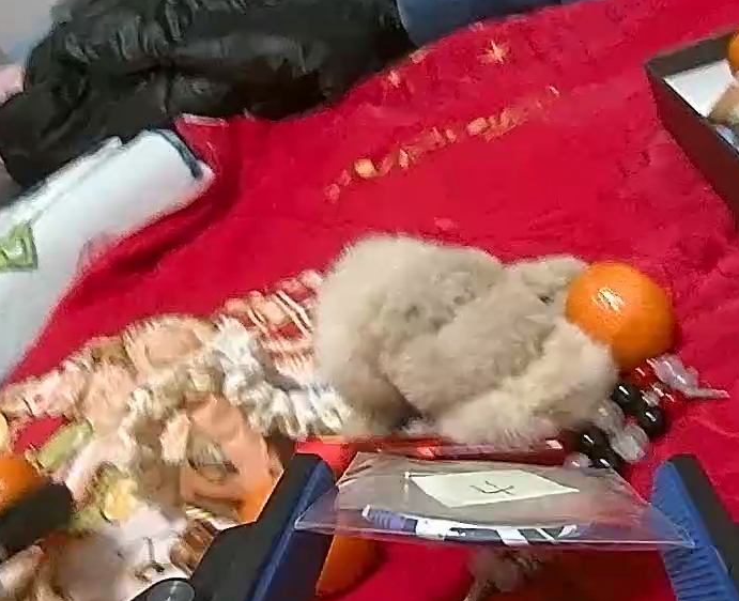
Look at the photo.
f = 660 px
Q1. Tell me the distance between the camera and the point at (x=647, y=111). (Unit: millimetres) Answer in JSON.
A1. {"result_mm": 359}

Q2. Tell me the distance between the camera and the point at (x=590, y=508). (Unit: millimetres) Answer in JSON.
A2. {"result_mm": 103}

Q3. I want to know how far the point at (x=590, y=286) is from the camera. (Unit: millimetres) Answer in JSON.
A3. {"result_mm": 195}

